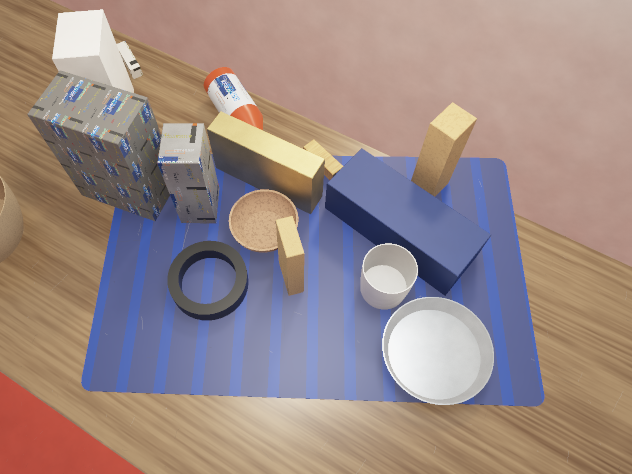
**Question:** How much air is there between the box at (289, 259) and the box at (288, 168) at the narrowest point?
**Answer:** approx. 73 millimeters

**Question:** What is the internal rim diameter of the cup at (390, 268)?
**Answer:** approx. 65 millimeters

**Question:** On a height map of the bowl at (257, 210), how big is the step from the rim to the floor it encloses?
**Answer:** approx. 28 millimeters

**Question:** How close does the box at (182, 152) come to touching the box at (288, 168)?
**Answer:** approx. 27 millimeters

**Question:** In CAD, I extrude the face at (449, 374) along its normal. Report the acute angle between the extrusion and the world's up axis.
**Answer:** approx. 0°

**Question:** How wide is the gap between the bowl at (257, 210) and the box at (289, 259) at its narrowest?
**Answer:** approx. 6 millimeters

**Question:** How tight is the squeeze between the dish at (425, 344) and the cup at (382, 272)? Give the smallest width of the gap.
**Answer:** approx. 6 millimeters

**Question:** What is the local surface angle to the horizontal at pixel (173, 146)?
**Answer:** approx. 0°

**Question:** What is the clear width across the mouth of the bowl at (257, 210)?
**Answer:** approx. 89 millimeters

